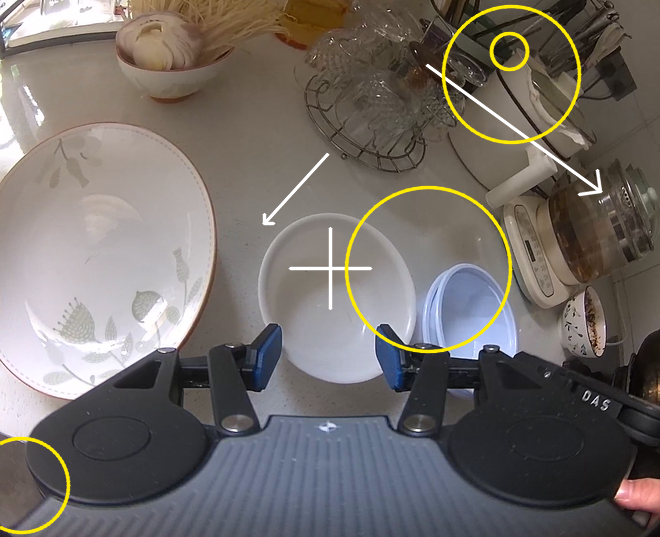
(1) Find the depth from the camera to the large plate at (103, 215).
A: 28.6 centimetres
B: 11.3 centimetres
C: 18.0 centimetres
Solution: C
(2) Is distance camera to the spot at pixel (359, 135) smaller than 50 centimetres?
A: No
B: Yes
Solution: B
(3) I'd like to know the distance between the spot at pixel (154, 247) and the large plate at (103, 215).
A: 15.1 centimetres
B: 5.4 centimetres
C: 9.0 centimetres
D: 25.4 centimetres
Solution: B
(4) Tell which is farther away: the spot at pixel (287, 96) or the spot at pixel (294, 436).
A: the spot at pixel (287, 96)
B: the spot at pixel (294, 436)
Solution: A
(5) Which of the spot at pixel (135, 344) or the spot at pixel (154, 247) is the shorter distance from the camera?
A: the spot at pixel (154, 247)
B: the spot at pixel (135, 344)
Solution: B
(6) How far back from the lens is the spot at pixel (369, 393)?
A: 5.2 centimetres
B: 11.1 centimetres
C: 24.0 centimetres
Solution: C
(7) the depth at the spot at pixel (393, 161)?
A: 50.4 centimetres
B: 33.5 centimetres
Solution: B
